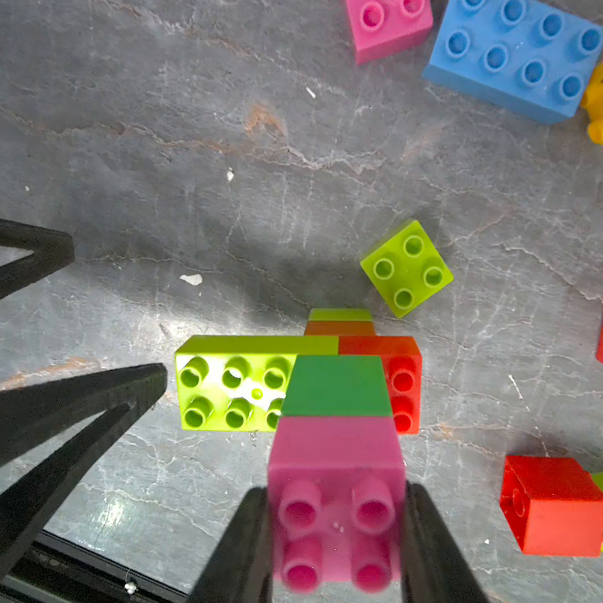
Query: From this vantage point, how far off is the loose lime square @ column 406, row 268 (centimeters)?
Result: 16.9 cm
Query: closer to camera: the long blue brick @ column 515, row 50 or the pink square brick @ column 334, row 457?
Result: The pink square brick
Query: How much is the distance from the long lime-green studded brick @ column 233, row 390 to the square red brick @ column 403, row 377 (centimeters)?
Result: 6.6 cm
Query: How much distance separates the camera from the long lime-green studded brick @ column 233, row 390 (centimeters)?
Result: 14.2 cm
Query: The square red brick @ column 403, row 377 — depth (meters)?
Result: 0.145 m
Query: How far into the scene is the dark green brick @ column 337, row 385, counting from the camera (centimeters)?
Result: 11.7 cm
